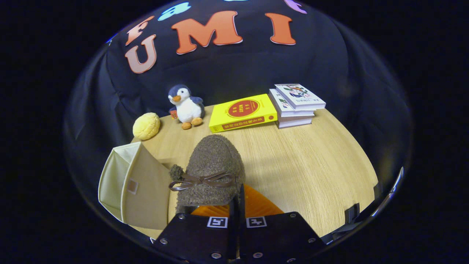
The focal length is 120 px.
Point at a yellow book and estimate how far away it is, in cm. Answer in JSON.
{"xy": [250, 111], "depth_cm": 46.0}
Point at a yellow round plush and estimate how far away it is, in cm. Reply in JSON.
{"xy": [145, 129], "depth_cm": 47.6}
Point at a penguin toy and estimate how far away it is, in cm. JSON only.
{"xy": [189, 108], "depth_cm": 49.2}
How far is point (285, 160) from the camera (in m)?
0.34
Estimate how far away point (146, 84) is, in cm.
58.1
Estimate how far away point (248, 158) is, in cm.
37.0
